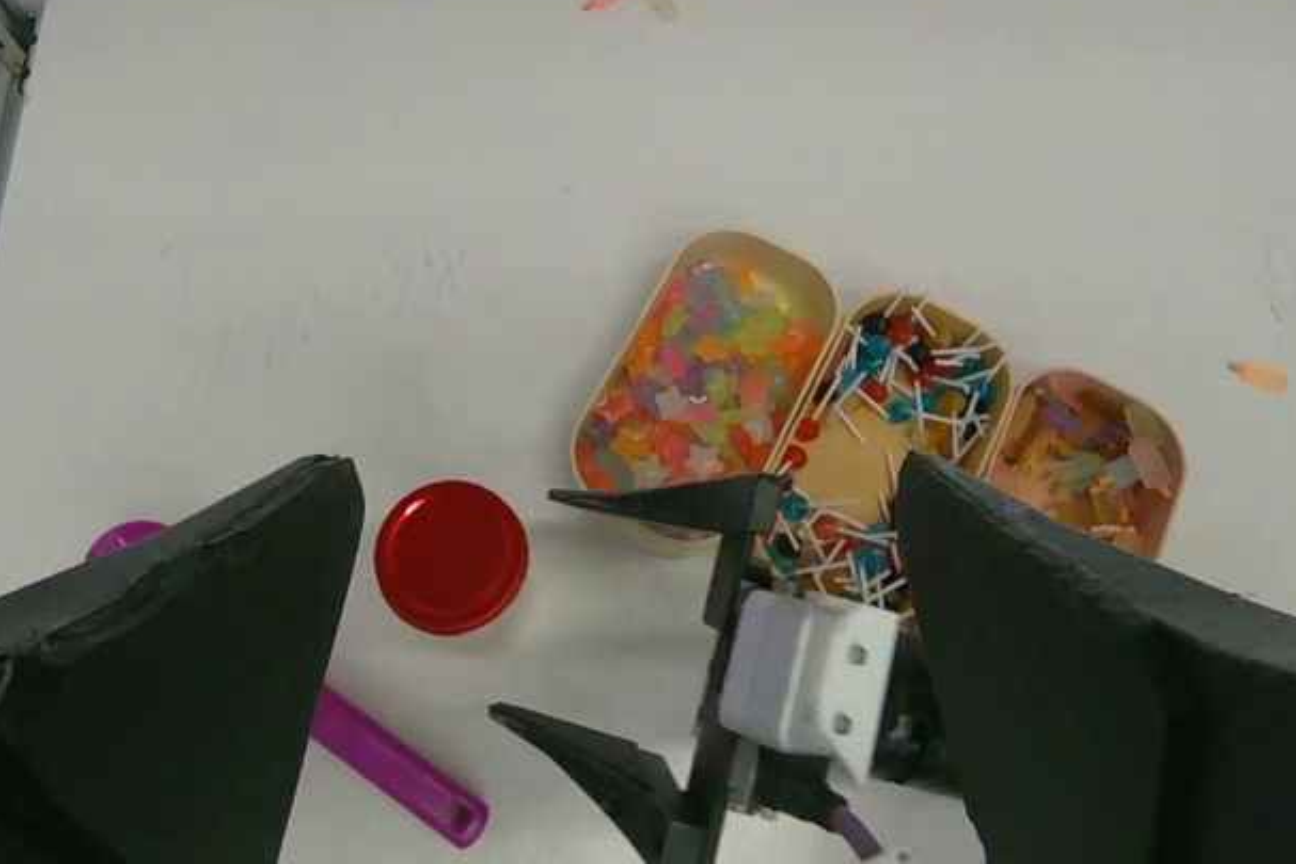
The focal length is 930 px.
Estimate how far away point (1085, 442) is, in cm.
52.8
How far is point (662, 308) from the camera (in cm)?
54.5
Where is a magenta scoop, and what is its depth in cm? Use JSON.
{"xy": [346, 730], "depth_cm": 43.2}
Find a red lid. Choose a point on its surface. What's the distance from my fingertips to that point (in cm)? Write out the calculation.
Where the fingertips would meet: at (623, 476), depth: about 14.9 cm
Red lid: at (453, 538), depth: about 38.6 cm
Ahead = object depth - fingertip depth = 38.6 - 14.9 = 23.7 cm
Right of the fingertips: about -7.3 cm
Down from the fingertips: about 5.5 cm
Distance = sqrt(ahead^2 + right^2 + down^2) = sqrt(23.7^2 + (-7.3)^2 + 5.5^2) = 25.4 cm
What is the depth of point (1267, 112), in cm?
66.7
